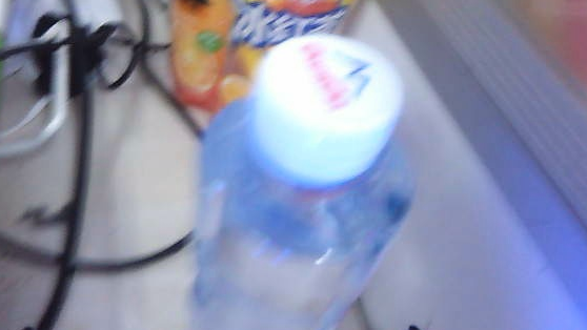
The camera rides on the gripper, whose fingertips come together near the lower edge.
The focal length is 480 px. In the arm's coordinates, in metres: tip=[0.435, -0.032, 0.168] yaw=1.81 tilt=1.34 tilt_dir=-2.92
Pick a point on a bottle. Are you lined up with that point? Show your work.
Bottle: at (305, 189)
Going straight down, the gripper lands: below the picture
Error right in the picture ≈ 0.016 m
Error up in the picture ≈ 0.029 m
Picture right, in the arm's axes = (cos(yaw), sin(yaw)) = (cos(1.81), sin(1.81)) = (-0.237, 0.972)
Picture up, in the arm's axes = (-sin(yaw), cos(yaw)) = (-0.972, -0.237)
Move = error right × picture right + error up × picture up = 0.016 × (-0.237, 0.972) + 0.029 × (-0.972, -0.237) = (-0.032, 0.009) m
New position = tip + move = (0.435, -0.032) + (-0.032, 0.009) = (0.403, -0.023) m
Distance to move = √((-0.032)² + 0.009²) = 0.033 m
Lined up (within 0.02 m)? 0.033 ≥ 0.02, so no
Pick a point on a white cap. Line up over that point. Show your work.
White cap: at (326, 90)
Going straight down, the gripper lands: below the picture
Error right in the picture ≈ 0.018 m
Error up in the picture ≈ 0.040 m
Picture right, in the arm's axes = (cos(yaw), sin(yaw)) = (cos(1.81), sin(1.81)) = (-0.237, 0.972)
Picture up, in the arm's axes = (-sin(yaw), cos(yaw)) = (-0.972, -0.237)
Move = error right × picture right + error up × picture up = 0.018 × (-0.237, 0.972) + 0.040 × (-0.972, -0.237) = (-0.043, 0.008) m
New position = tip + move = (0.435, -0.032) + (-0.043, 0.008) = (0.392, -0.024) m
Distance to move = √((-0.043)² + 0.008²) = 0.044 m
Lined up before moving (within 0.02 m)? 0.044 ≥ 0.02, so no
